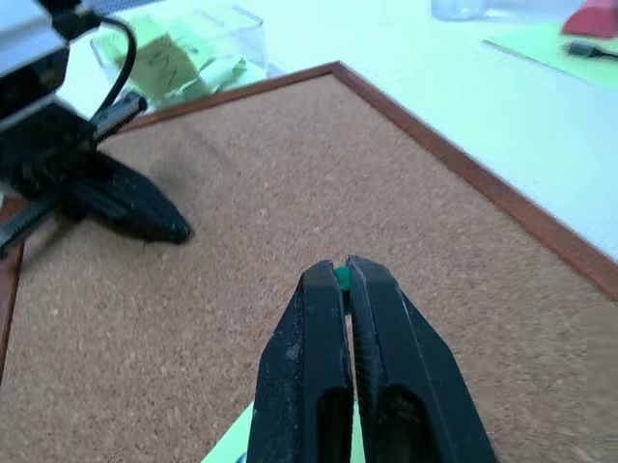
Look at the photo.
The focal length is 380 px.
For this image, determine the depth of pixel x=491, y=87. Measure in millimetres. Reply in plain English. Pixel x=491, y=87 appears at a camera distance of 321 millimetres.
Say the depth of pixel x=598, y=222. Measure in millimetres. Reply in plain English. The distance from the camera to pixel x=598, y=222 is 207 millimetres.
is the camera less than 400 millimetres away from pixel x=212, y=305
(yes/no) Yes
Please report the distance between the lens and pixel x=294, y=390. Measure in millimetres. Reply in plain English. The distance between the lens and pixel x=294, y=390 is 60 millimetres.
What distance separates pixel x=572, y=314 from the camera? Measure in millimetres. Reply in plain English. The camera is separated from pixel x=572, y=314 by 163 millimetres.
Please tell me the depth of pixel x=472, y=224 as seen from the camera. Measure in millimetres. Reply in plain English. The depth of pixel x=472, y=224 is 205 millimetres.
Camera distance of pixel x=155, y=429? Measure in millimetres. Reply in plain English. The camera sees pixel x=155, y=429 at a depth of 144 millimetres.
